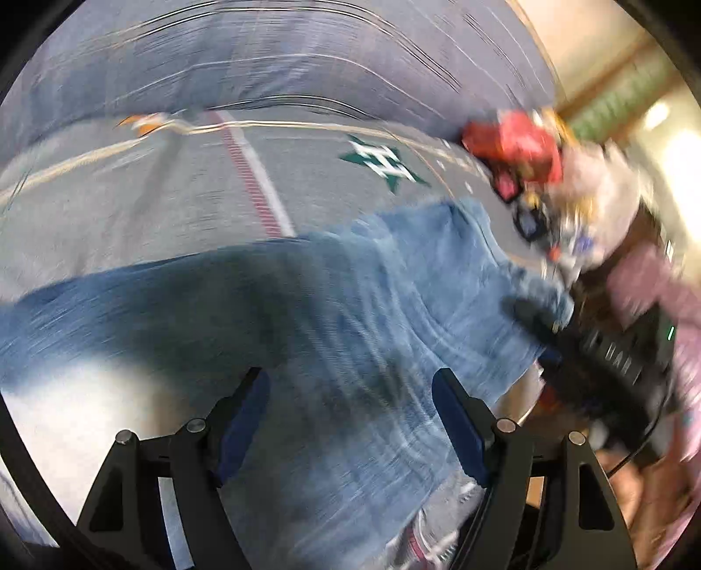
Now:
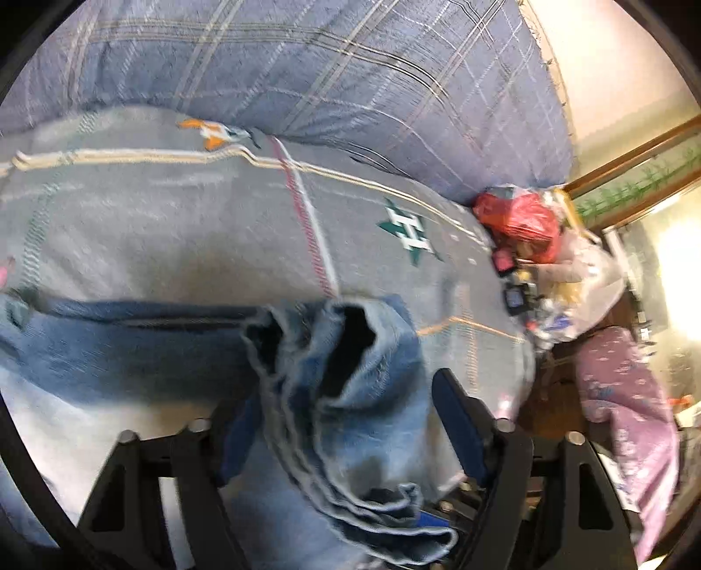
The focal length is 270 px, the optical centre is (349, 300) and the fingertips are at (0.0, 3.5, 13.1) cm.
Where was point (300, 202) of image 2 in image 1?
[238, 151]
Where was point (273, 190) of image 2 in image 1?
[207, 148]
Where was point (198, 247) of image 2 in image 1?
[131, 218]
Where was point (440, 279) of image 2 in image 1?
[428, 204]
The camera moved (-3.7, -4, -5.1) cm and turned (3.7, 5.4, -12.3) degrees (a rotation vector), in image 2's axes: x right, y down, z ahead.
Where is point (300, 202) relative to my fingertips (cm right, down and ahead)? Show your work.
Match in image 1: (238, 151)
Lens distortion: too large to triangulate
Depth: about 24.1 cm
Right of the camera: about -4.7 cm
Down from the camera: about -9.3 cm
Offset = (right, down, depth) - fingertips = (-4.7, -9.3, 24.1) - (0.0, 3.5, 13.1) = (-4.7, -12.8, 11.0) cm
Between the fingers? no
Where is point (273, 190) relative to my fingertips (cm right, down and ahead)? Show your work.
Match in image 1: (207, 148)
Lens distortion: too large to triangulate
Depth: about 22.7 cm
Right of the camera: about -7.1 cm
Down from the camera: about -10.2 cm
Offset = (right, down, depth) - fingertips = (-7.1, -10.2, 22.7) - (0.0, 3.5, 13.1) = (-7.1, -13.7, 9.6) cm
Between the fingers? no
